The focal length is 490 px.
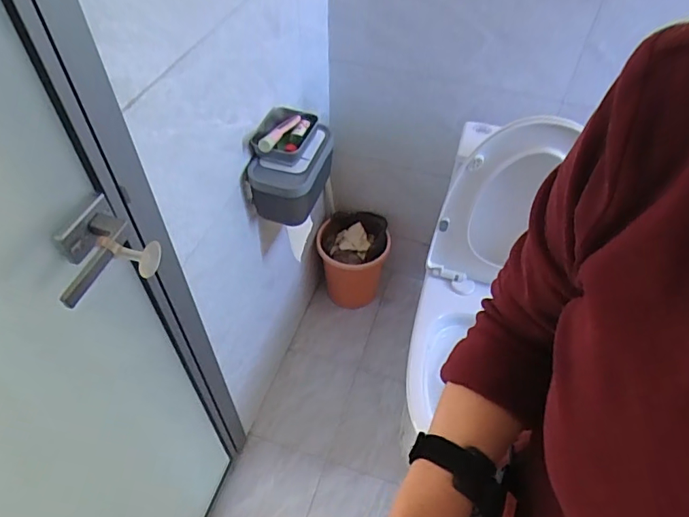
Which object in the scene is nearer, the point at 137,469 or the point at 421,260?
the point at 137,469

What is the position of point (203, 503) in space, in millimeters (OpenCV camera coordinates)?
(-370, 645, 1299)

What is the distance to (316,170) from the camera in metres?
0.995

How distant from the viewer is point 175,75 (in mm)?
672

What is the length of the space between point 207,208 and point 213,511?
824 mm

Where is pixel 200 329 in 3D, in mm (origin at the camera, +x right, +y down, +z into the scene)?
(-267, 132, 916)

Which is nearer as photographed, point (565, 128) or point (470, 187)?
point (565, 128)

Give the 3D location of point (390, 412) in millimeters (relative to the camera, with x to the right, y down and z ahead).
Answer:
(134, 450, 1432)

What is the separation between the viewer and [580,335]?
0.258 m

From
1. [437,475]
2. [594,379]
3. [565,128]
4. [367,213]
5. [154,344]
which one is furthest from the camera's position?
[367,213]

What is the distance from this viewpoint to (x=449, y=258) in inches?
46.88

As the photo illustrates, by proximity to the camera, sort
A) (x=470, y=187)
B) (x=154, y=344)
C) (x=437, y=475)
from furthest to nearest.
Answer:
(x=154, y=344) > (x=470, y=187) > (x=437, y=475)

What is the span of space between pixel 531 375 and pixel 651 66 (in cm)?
25.5

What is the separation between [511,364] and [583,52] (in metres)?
0.955

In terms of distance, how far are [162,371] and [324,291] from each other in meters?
0.515

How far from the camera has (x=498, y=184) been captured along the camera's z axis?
1.030m

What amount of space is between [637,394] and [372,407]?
1.268m

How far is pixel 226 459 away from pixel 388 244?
2.435 ft

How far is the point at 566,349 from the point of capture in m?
0.271

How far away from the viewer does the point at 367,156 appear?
1416 millimetres

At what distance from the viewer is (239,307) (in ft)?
3.648

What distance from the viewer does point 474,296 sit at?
122.9 centimetres

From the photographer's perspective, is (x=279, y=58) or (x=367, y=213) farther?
(x=367, y=213)
